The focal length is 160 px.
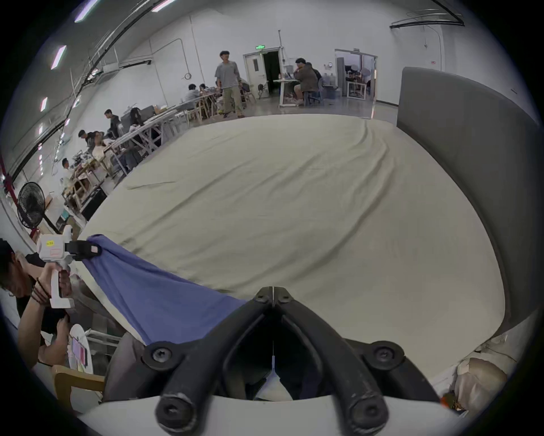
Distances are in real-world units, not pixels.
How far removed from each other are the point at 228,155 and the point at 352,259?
25.03 inches

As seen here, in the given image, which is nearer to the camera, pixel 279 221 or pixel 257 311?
pixel 257 311

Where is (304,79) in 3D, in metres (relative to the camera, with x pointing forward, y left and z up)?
(2.800, -0.750, 3.215)

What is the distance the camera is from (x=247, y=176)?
1.745 feet

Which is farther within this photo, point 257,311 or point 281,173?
point 281,173

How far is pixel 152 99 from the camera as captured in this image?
5288mm

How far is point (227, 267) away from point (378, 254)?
0.323 meters

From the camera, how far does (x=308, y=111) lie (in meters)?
3.173

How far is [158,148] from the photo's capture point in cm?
108.0

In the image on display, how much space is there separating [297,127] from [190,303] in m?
0.953

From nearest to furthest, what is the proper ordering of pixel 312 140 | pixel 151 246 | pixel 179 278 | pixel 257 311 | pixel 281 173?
pixel 257 311 → pixel 179 278 → pixel 151 246 → pixel 281 173 → pixel 312 140

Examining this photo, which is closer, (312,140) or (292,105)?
(312,140)

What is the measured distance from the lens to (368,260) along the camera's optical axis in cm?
28.5

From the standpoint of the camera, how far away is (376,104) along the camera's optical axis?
4246mm

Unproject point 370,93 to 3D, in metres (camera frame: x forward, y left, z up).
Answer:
(4.460, -4.045, 5.120)

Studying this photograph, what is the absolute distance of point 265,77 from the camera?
15.668 ft

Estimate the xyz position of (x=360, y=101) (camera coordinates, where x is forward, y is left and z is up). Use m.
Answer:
(4.407, -3.320, 4.389)

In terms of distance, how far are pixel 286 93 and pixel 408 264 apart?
15.094ft

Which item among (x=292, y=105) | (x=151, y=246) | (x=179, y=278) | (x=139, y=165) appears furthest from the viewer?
(x=292, y=105)

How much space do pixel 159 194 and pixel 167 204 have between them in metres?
0.117

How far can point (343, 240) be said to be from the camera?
32.5 centimetres

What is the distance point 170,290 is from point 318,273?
12.01 inches

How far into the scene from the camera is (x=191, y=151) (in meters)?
0.812
